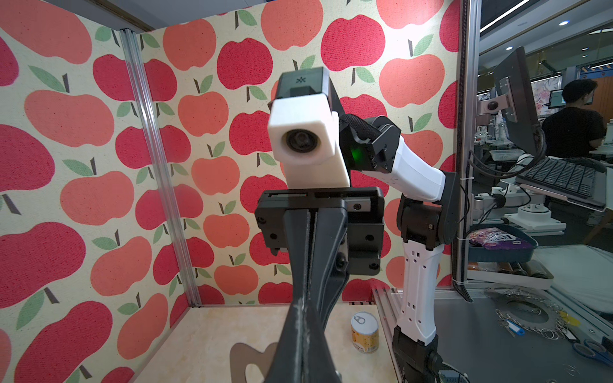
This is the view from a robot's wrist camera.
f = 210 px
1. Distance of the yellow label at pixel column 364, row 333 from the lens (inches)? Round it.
23 inches
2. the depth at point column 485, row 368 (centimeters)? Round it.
52 centimeters
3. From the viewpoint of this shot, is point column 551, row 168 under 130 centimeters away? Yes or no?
yes
